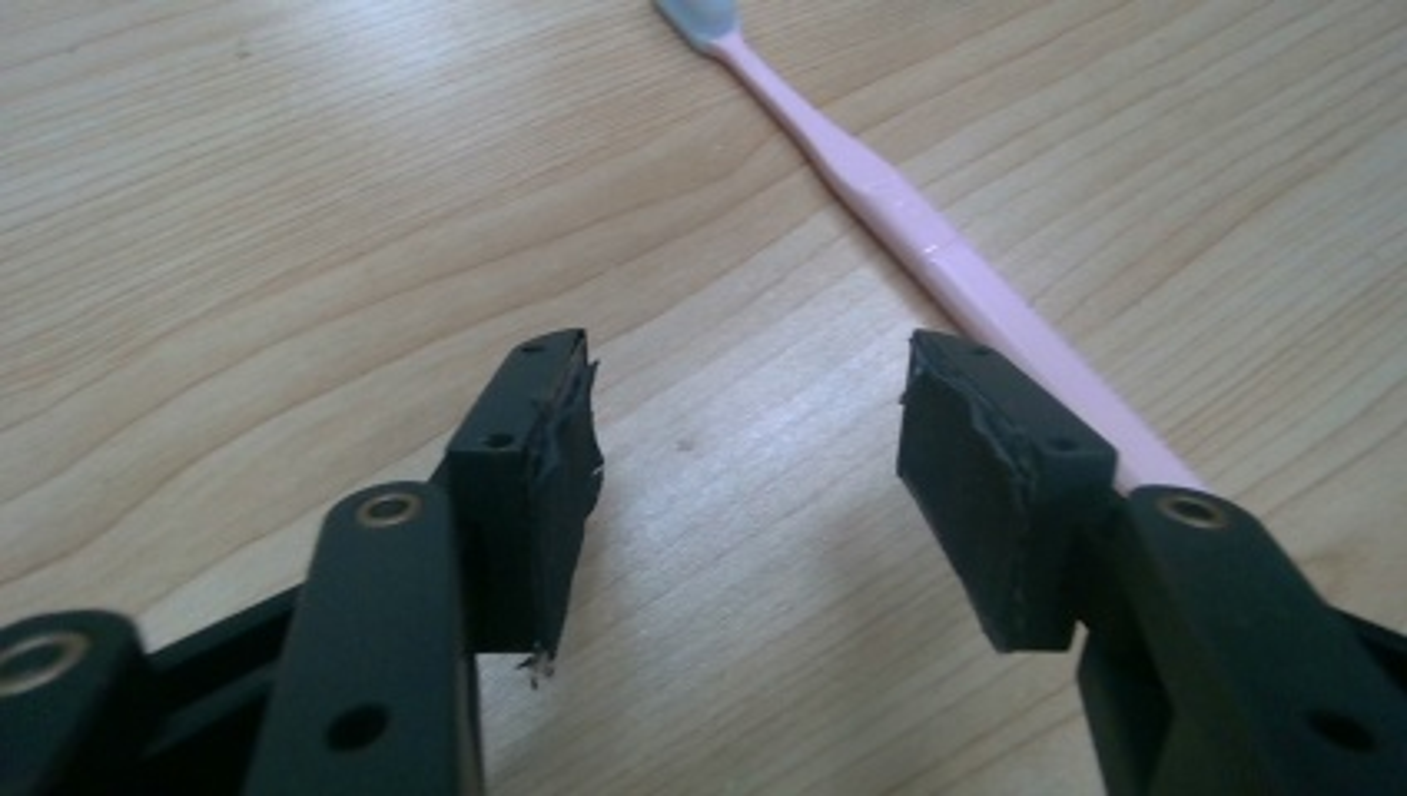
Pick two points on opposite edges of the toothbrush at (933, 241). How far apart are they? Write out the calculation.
Actual size ≈ 1.1 cm
Edge pixels: (907, 268), (950, 226)
Size in pixels = √((950 - 907)² + (268 - 226)²) = 60 px
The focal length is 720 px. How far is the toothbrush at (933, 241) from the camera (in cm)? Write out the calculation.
Distance from the camera = focal length · actual size / size in pixels = 720 · 1.1 / 60 = 13.2 cm
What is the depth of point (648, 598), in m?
0.114
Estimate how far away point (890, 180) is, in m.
0.146
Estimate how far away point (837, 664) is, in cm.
11.1
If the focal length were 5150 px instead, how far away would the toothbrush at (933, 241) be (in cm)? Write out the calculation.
Distance from the camera = focal length · actual size / size in pixels = 5150 · 1.1 / 60 = 94.4 cm
